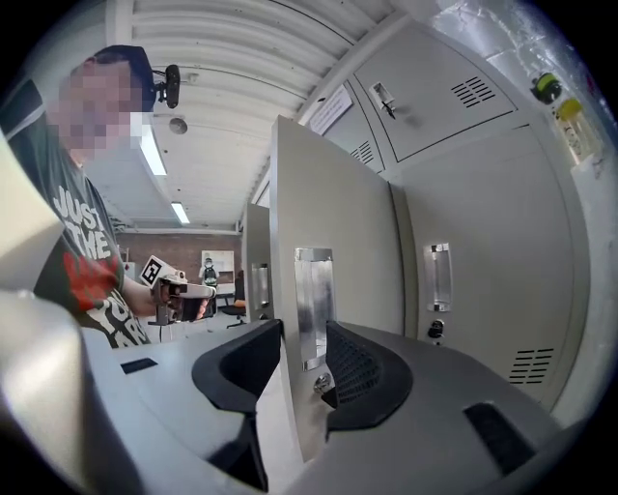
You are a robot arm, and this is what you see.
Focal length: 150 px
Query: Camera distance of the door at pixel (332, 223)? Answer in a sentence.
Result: The camera depth at the door at pixel (332, 223) is 0.4 ft.
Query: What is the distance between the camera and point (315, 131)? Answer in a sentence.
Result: The camera sees point (315, 131) at a depth of 1.6 ft.
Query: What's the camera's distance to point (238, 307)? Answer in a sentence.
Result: From where the picture was taken, point (238, 307) is about 8.3 ft away.
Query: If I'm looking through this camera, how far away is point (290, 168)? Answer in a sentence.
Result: Point (290, 168) lies at roughly 0.4 ft from the camera.
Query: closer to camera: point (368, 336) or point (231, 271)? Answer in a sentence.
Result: The nearer to the camera, of point (368, 336) and point (231, 271), is point (368, 336).
